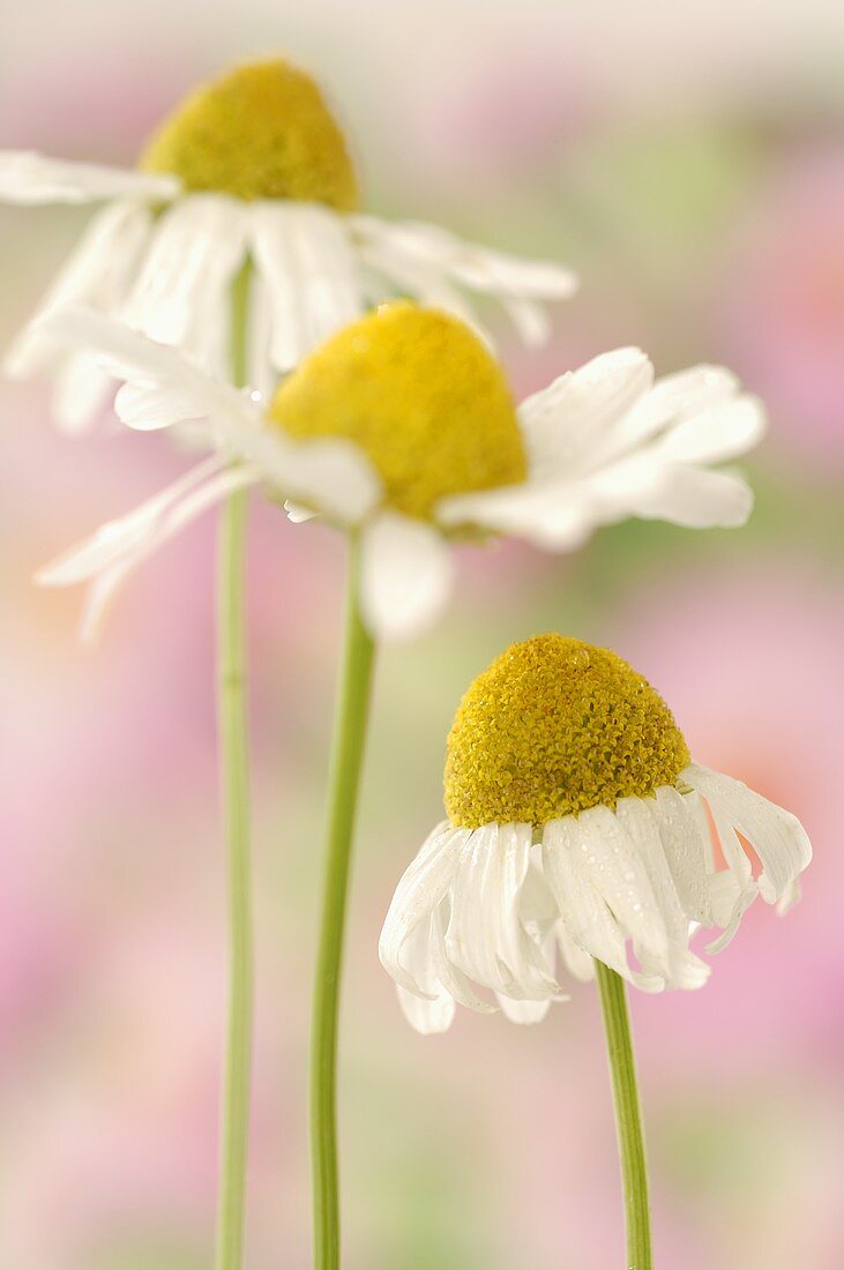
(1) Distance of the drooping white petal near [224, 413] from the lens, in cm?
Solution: Approx. 7.9 cm
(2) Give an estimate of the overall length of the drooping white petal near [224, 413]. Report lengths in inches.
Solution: Approx. 0.5 in
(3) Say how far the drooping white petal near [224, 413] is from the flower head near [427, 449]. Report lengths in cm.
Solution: Approx. 0.7 cm
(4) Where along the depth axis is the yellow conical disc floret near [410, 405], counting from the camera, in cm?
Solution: Approx. 8.1 cm
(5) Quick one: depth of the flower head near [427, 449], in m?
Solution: Approx. 0.080 m
